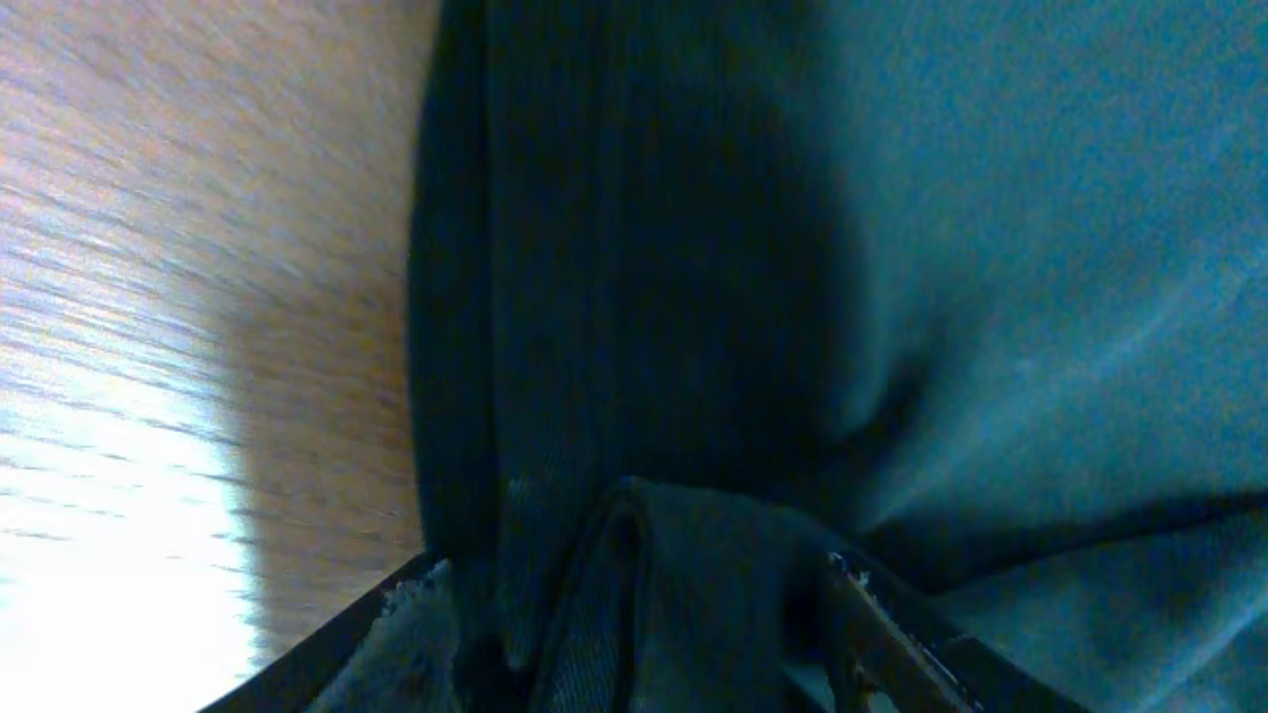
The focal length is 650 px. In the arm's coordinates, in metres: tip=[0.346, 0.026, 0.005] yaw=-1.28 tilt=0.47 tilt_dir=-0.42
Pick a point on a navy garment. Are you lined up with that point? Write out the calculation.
Navy garment: pixel (839, 260)
Going straight down, the gripper lands at: (620, 567)
Error right in the image ≈ 0.044 m
Error up in the image ≈ 0.049 m
Image right, in the arm's axes = (cos(yaw), sin(yaw)) = (cos(-1.28), sin(-1.28)) = (0.287, -0.958)
Image up, in the arm's axes = (-sin(yaw), cos(yaw)) = (0.958, 0.287)
Move = error right × image right + error up × image up = 0.044 × (0.287, -0.958) + 0.049 × (0.958, 0.287) = (0.060, -0.028) m
Goal = tip + move = (0.346, 0.026) + (0.060, -0.028) = (0.406, -0.002) m
Distance to move = √(0.060² + (-0.028)²) = 0.066 m
Lined up (within 0.02 m)? 0.066 ≥ 0.02, so no
